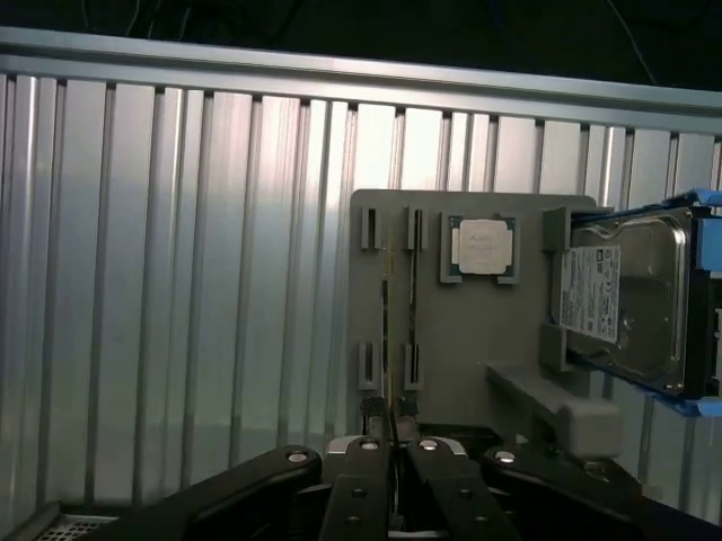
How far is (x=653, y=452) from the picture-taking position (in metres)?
0.382

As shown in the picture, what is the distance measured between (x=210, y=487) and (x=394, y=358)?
0.279 m

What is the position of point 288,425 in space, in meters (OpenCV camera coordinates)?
(-0.059, 0.124, 0.367)

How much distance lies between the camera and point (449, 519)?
2.98 inches

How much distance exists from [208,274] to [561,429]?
0.277 meters

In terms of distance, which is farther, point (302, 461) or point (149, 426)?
point (149, 426)

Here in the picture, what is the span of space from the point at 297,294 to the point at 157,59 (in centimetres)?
22.2

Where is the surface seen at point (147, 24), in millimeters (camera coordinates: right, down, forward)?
(-559, -663, 1154)

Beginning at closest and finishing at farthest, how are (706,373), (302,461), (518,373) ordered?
(302,461), (706,373), (518,373)

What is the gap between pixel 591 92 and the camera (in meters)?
0.370

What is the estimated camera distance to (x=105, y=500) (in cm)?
36.1

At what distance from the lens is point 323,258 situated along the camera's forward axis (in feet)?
1.201

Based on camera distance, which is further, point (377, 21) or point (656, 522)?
point (377, 21)

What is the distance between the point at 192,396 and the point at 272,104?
248mm

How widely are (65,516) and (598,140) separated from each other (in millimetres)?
538

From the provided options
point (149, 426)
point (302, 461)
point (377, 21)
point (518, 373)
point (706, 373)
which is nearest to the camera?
point (302, 461)

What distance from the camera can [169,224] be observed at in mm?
360

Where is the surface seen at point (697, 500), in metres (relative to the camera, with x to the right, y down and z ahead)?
(0.295, 0.197, 0.384)

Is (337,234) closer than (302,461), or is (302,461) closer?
(302,461)

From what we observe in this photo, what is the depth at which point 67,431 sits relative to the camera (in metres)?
0.359

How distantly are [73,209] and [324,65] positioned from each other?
235 millimetres

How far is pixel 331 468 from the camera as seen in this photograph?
0.102 metres

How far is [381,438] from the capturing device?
0.375 ft
